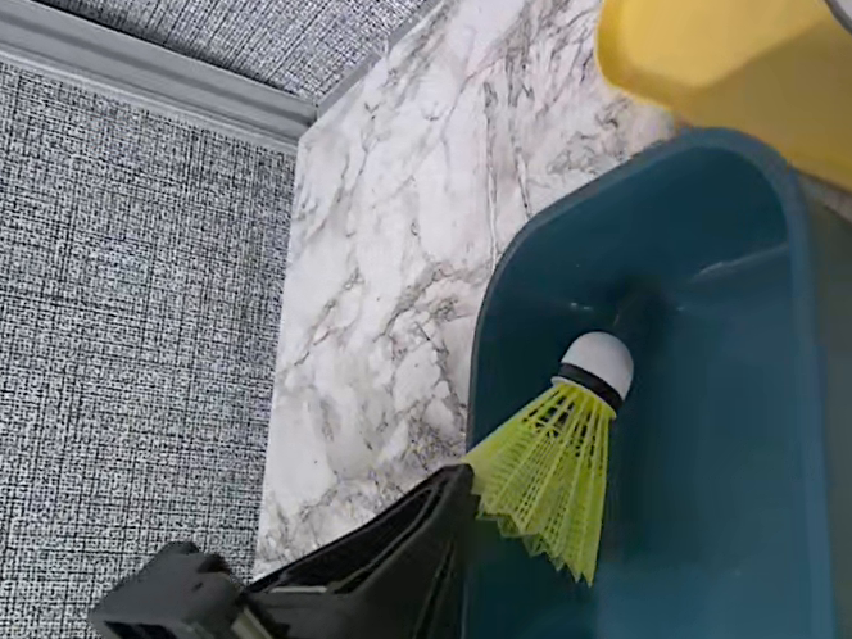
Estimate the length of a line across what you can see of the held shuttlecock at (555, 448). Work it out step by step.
True size ≈ 4.6 cm
Edge pixels: (488, 436), (609, 459)
Size in pixels = √((609 − 488)² + (459 − 436)²) = 123 px
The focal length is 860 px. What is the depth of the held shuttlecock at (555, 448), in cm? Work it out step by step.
Distance from the camera = focal length × true size ÷ size in pixels = 860 × 4.6 ÷ 123 = 32.2 cm
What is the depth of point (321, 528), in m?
0.626
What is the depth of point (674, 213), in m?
0.309
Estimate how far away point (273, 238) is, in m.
0.847
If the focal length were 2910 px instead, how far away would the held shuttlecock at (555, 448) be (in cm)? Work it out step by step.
Distance from the camera = focal length × true size ÷ size in pixels = 2910 × 4.6 ÷ 123 = 108.8 cm
